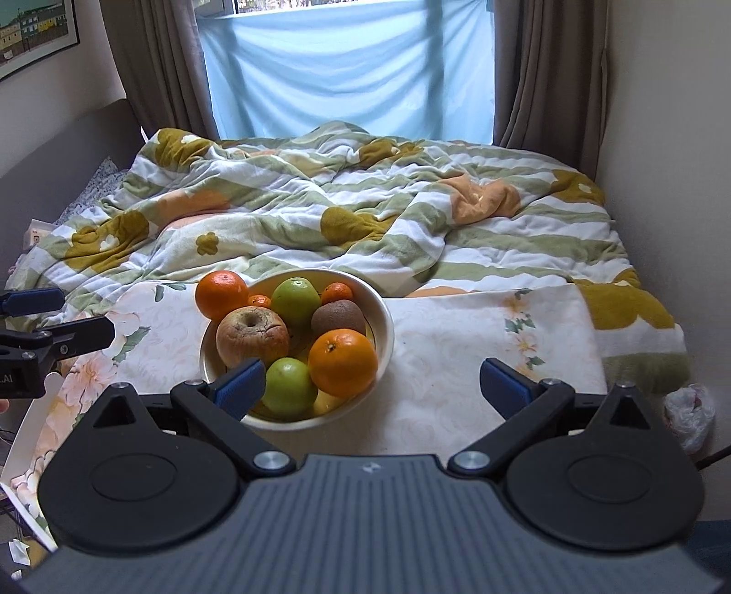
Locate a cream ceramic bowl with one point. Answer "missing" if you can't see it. (x=386, y=320)
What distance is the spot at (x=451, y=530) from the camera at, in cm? 4
